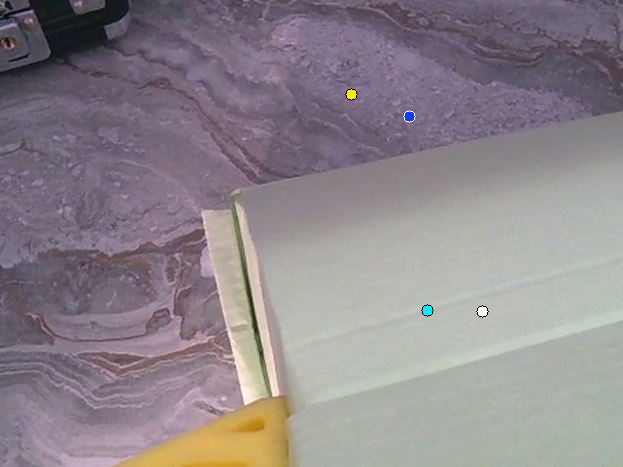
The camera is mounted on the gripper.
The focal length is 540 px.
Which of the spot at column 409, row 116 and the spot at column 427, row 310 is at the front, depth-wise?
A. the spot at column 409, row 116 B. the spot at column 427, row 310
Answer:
B
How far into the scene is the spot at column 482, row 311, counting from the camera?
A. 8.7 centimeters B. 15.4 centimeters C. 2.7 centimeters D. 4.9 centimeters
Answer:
A
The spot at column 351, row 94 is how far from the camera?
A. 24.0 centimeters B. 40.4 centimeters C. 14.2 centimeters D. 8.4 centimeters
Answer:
A
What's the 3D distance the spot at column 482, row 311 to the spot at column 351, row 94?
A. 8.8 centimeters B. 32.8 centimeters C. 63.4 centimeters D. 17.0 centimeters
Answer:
D
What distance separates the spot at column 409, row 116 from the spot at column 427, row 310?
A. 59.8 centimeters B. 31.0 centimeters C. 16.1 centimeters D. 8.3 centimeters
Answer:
C
